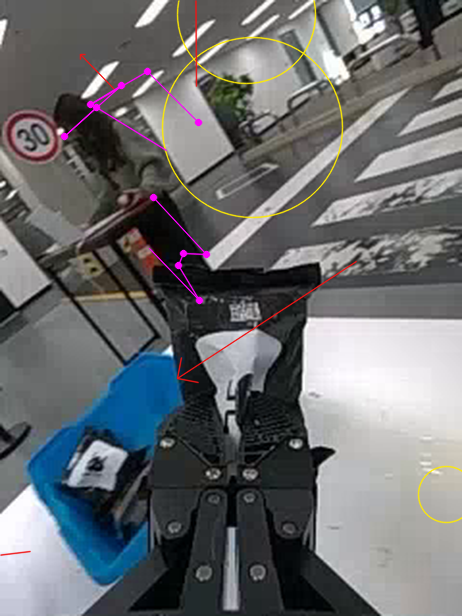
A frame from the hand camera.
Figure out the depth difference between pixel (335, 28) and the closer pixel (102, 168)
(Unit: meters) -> 3.61m
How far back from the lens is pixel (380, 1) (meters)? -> 5.16m
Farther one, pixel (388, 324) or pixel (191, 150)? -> Pixel (191, 150)
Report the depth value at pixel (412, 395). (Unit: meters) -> 0.43m
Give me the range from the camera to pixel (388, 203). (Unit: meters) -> 2.77m
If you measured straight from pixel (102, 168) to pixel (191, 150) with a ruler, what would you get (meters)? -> 4.82m
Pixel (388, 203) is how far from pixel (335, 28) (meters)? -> 4.41m
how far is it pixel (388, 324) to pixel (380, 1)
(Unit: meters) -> 6.46m
